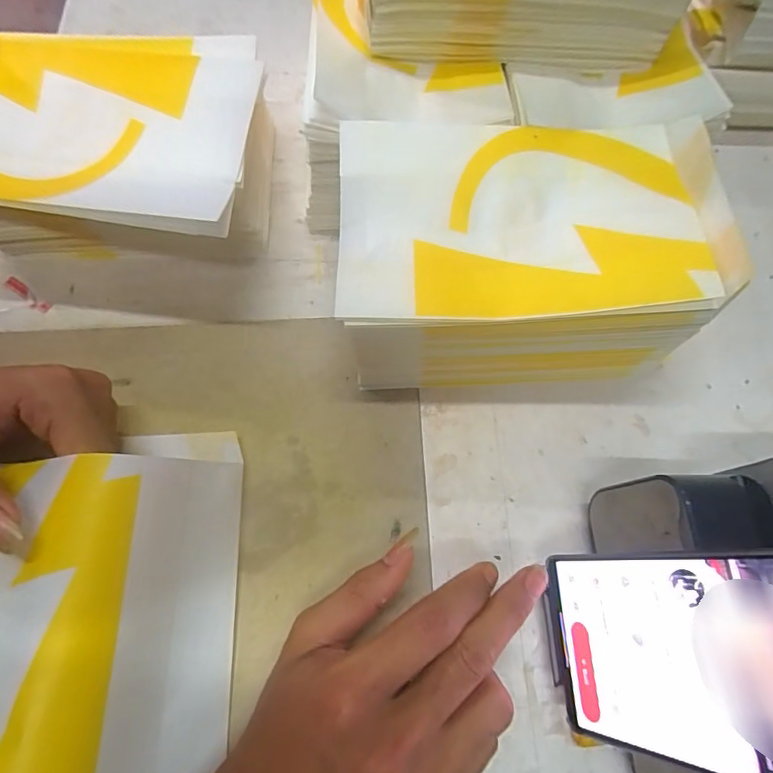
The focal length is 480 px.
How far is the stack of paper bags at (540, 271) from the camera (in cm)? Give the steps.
Endpoints: (337, 260), (749, 258)
Actual size ~ 23.6 cm
Size in pixels = sqrt((749 - 337)**2 + (260 - 258)**2) = 412 px
Depth = focal length * actual size / size in pixels = 480 * 23.6 / 412 = 27.5 cm
